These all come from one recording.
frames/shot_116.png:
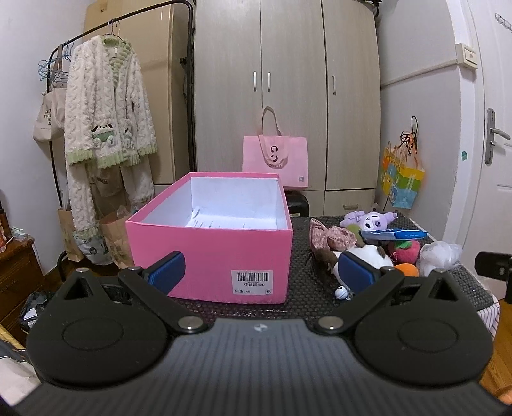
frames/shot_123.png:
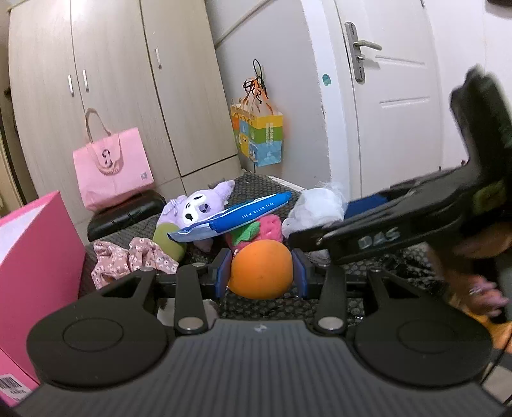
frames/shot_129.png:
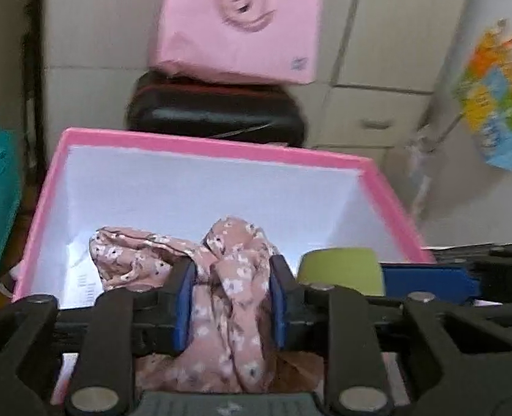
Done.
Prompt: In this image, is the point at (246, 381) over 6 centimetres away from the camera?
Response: Yes

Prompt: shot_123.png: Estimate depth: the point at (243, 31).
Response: 84.9 centimetres

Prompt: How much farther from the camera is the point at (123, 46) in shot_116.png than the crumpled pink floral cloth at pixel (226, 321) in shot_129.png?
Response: 75.7 centimetres

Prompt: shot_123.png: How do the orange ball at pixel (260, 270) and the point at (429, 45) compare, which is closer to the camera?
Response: The orange ball at pixel (260, 270)

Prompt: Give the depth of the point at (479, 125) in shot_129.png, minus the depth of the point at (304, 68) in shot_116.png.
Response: -19.0 centimetres

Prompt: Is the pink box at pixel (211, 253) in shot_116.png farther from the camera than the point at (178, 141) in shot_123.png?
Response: No

